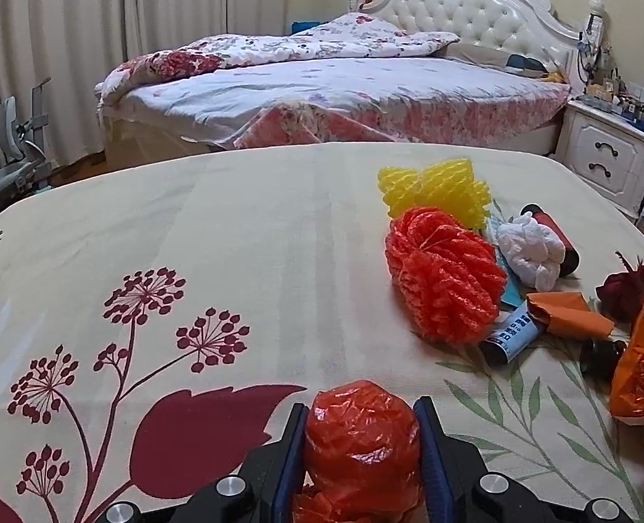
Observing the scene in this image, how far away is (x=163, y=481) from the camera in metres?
0.123

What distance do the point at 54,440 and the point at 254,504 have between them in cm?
13.7

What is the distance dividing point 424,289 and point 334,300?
0.186ft

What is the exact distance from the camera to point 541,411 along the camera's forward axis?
5.61 inches

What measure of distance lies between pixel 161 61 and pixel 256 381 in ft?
4.262

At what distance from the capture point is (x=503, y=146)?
3.956 feet

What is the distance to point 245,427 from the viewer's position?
0.145 meters

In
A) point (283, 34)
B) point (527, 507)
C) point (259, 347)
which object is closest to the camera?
point (527, 507)

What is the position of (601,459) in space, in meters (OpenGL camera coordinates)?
(0.125, -0.084, -0.117)

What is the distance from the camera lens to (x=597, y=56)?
1.438 m

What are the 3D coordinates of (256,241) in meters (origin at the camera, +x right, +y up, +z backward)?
(-0.045, 0.014, -0.259)

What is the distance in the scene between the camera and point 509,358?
0.156m

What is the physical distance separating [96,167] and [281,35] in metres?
1.850

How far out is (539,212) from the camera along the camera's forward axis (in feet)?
0.836

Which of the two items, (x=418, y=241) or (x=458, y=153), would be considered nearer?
(x=418, y=241)

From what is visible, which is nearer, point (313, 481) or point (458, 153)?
point (313, 481)

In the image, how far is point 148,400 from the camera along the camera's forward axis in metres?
0.156

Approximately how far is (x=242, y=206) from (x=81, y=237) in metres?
0.151

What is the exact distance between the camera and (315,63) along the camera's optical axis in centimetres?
128.0

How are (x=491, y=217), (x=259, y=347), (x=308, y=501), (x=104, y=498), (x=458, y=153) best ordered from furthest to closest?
1. (x=458, y=153)
2. (x=491, y=217)
3. (x=259, y=347)
4. (x=104, y=498)
5. (x=308, y=501)

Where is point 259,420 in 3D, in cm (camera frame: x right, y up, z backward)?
(-2.8, -6.6, -14.8)

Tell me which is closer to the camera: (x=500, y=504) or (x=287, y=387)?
(x=500, y=504)

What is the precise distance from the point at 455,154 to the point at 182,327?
34.4cm
